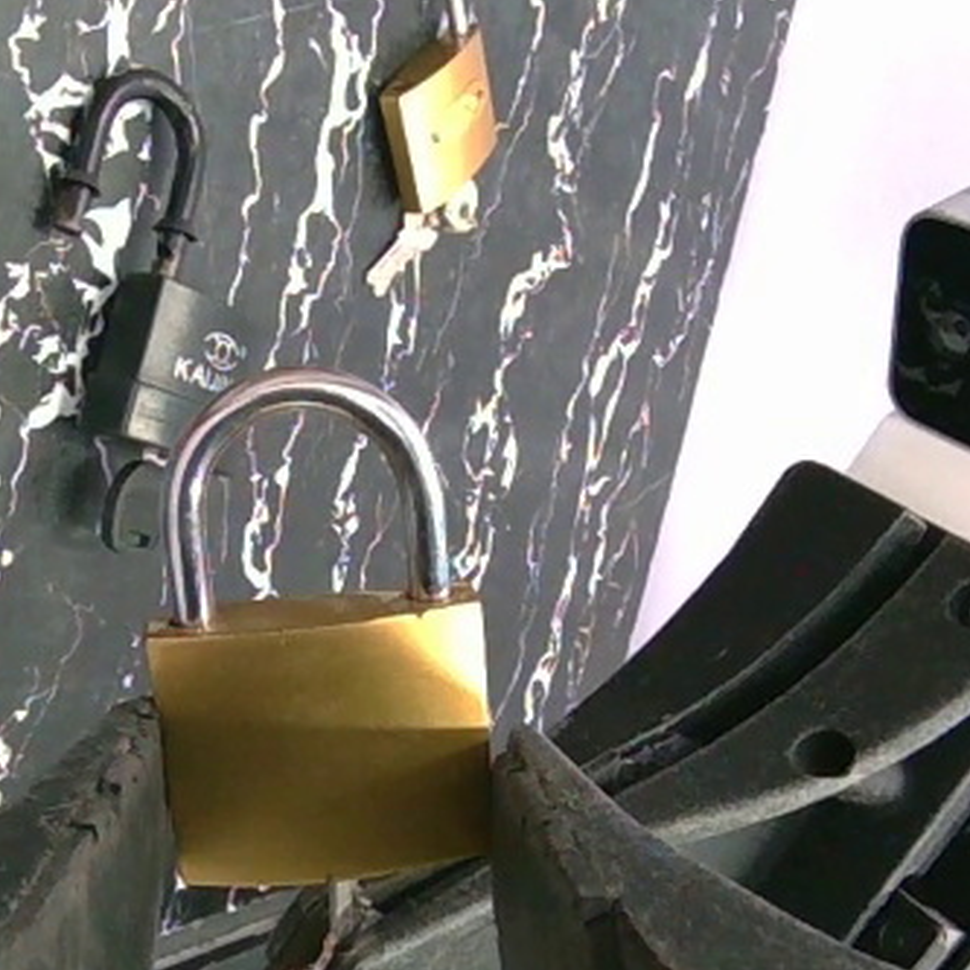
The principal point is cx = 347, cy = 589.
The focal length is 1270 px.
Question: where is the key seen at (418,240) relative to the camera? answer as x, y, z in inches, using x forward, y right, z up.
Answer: (18.8, 1.1, 5.2)

